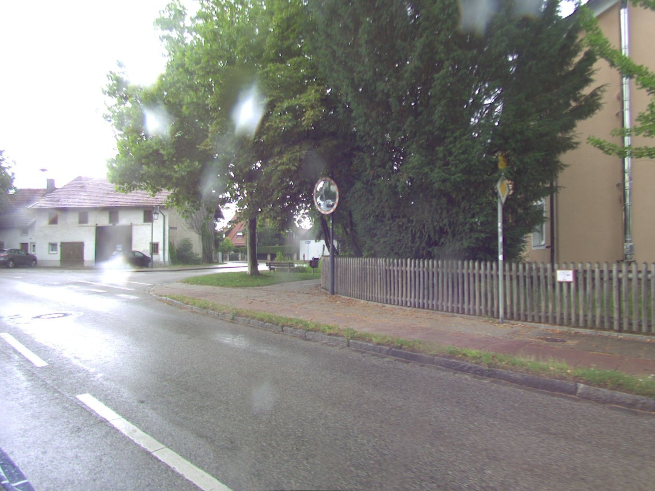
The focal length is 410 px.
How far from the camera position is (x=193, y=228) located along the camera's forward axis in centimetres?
3987

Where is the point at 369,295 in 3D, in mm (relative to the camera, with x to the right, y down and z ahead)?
(987, 1145, 9647)

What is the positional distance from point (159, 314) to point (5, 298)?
7.38 metres

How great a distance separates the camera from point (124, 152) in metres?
13.9

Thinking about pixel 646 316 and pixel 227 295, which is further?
pixel 227 295

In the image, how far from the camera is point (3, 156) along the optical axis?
38.4 metres

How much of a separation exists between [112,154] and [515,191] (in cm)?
1538

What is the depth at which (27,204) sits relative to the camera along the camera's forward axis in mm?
40122

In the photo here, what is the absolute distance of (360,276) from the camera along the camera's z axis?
9906 millimetres

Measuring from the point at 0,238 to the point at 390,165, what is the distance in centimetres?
4321

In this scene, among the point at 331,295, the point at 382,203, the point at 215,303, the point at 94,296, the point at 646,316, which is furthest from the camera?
the point at 94,296

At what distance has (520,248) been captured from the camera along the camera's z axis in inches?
328

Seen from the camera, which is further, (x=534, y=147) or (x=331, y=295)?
(x=331, y=295)

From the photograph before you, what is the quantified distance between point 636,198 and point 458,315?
732 centimetres

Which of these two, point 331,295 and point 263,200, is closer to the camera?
point 331,295

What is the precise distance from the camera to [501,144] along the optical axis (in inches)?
294

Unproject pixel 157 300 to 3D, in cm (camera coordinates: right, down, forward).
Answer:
(-490, 153, 1155)

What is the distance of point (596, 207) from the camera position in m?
11.6

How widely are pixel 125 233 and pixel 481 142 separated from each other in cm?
3502

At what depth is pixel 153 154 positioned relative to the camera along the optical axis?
1475 cm

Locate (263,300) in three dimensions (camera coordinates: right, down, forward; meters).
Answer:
(-1.68, 1.40, 10.59)

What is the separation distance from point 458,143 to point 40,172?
48963 millimetres

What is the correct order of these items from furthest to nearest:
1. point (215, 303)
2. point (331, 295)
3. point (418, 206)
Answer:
point (331, 295) → point (215, 303) → point (418, 206)
